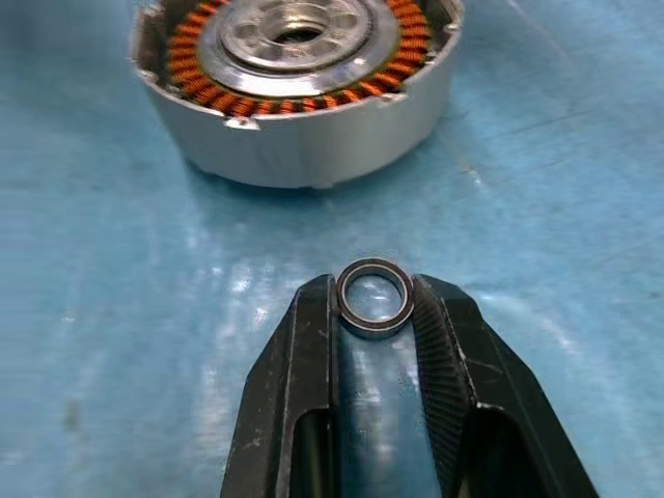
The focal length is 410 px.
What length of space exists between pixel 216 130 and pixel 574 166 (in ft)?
0.330

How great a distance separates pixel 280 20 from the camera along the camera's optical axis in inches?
4.88

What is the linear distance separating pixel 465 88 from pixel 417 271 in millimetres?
74

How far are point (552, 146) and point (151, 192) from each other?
122mm

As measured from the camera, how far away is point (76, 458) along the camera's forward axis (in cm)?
8.6

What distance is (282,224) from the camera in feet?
0.372

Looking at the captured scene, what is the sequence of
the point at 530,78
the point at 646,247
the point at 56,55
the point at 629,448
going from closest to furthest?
the point at 629,448 < the point at 646,247 < the point at 530,78 < the point at 56,55

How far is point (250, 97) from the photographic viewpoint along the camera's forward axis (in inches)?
4.21

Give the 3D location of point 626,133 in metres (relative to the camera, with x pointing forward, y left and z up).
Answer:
(0.123, -0.091, 0.036)

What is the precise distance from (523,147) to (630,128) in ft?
0.111

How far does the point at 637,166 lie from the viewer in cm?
11.7

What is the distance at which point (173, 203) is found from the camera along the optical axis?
12.0 centimetres

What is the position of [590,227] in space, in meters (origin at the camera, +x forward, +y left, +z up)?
(0.108, -0.069, 0.006)

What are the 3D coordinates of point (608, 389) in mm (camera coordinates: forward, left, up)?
(88, -60, -30)

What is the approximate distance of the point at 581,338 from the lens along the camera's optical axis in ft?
0.308

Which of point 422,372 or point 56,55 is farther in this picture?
point 56,55

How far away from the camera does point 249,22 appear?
4.74 inches

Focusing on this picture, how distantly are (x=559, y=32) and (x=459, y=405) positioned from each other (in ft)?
0.503

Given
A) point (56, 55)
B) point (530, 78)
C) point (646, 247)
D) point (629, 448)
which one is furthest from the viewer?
point (56, 55)

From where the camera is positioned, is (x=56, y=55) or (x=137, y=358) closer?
(x=137, y=358)

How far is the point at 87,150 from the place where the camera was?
0.443 ft

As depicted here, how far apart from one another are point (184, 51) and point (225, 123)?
44 millimetres

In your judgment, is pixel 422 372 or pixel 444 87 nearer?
pixel 422 372
